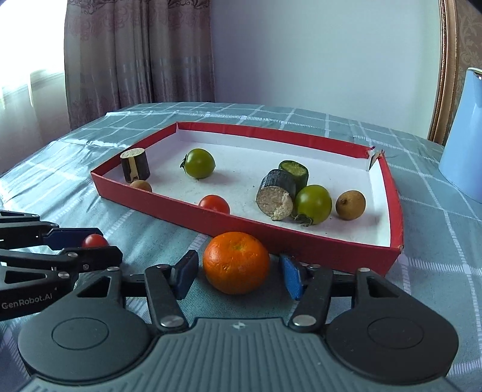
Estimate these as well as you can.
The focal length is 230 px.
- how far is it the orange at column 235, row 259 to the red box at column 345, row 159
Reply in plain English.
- The orange at column 235, row 259 and the red box at column 345, row 159 sit about 23.9 cm from each other.
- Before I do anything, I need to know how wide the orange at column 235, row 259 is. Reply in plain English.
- The orange at column 235, row 259 has a width of 3.9 cm.
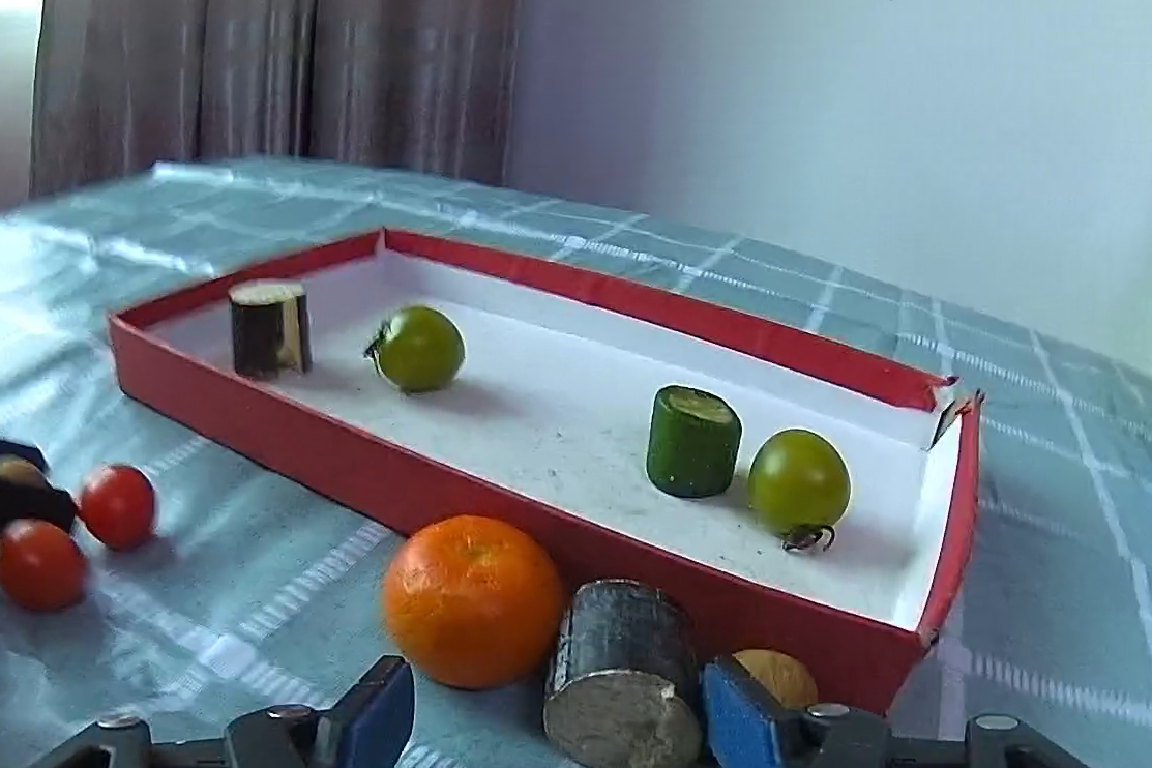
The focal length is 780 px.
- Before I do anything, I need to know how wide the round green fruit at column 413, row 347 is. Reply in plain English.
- The round green fruit at column 413, row 347 has a width of 3.7 cm.
